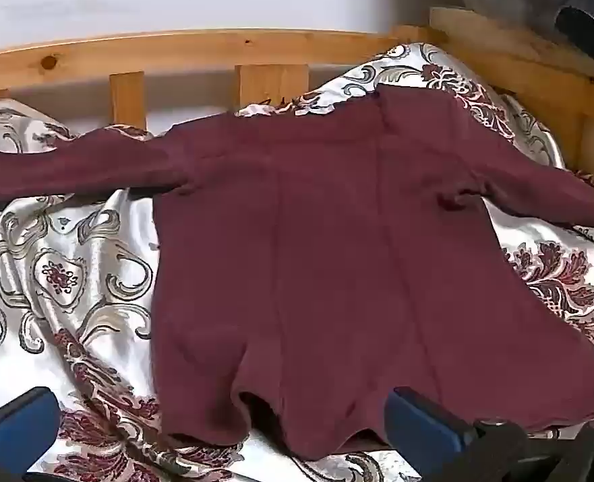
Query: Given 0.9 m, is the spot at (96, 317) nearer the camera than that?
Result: Yes
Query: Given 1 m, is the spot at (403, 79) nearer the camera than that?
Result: Yes
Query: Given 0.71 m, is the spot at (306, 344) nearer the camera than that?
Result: Yes
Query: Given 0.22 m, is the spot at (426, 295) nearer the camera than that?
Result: No
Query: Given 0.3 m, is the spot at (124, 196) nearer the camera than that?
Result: No
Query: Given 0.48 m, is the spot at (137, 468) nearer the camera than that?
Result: Yes
